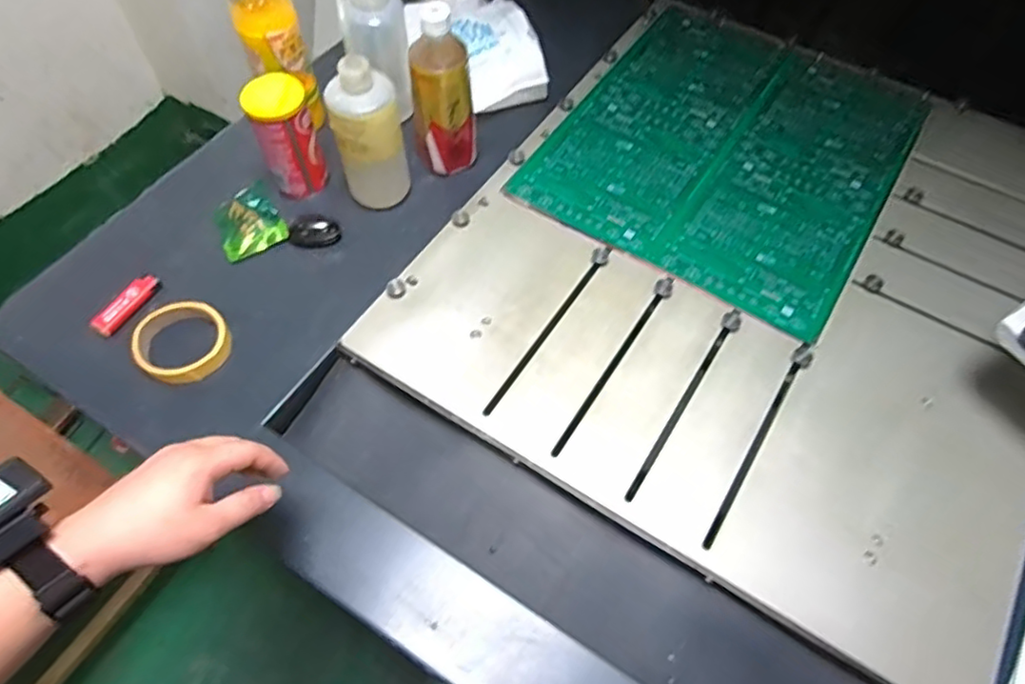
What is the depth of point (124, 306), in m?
0.645
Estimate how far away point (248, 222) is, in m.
0.700
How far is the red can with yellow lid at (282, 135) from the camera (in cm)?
68.2
